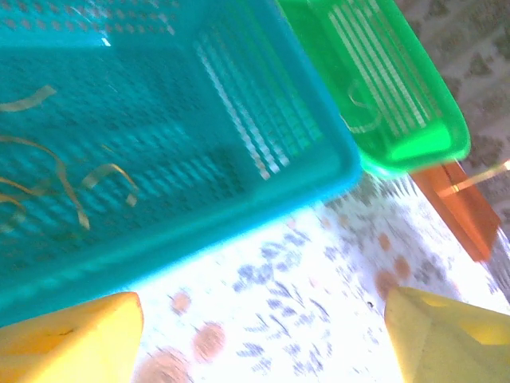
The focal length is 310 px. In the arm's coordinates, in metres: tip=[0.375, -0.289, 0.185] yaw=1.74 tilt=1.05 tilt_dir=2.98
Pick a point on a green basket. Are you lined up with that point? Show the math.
Green basket: at (414, 148)
Where the gripper would land, going straight down: (151, 342)
Gap right in the picture ≈ 0.322 m
Gap up in the picture ≈ 0.255 m
Picture right, in the arm's axes = (cos(yaw), sin(yaw)) = (cos(1.74), sin(1.74)) = (-0.168, 0.986)
Picture up, in the arm's axes = (-sin(yaw), cos(yaw)) = (-0.986, -0.168)
Move = gap right × picture right + gap up × picture up = 0.322 × (-0.168, 0.986) + 0.255 × (-0.986, -0.168) = (-0.306, 0.275) m
Goal = tip + move = (0.375, -0.289) + (-0.306, 0.275) = (0.069, -0.014) m
Distance to move = √((-0.306)² + 0.275²) = 0.411 m
Lined up (within 0.02 m)? 0.411 ≥ 0.02, so no
